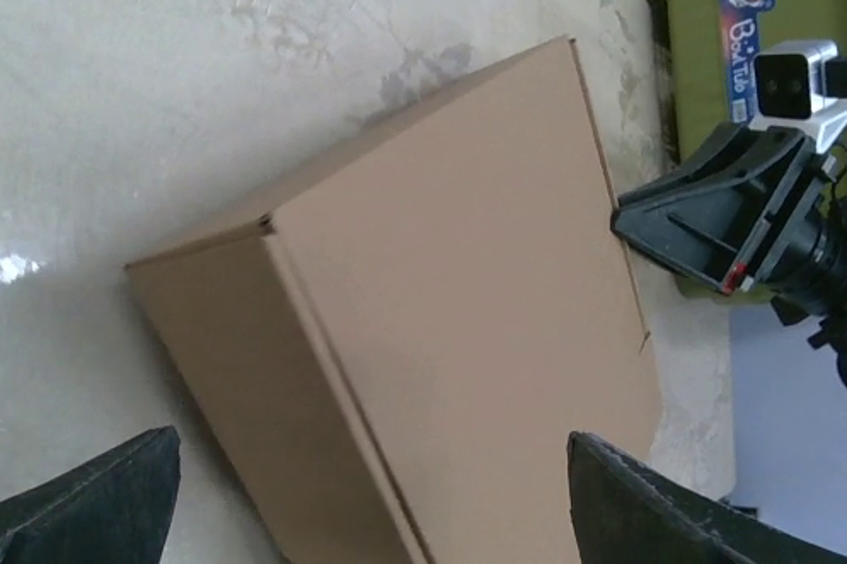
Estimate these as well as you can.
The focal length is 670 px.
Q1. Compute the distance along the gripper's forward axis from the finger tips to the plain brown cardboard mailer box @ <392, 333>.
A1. ~5.0 cm

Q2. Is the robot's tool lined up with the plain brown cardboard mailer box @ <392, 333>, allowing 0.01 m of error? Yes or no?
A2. No

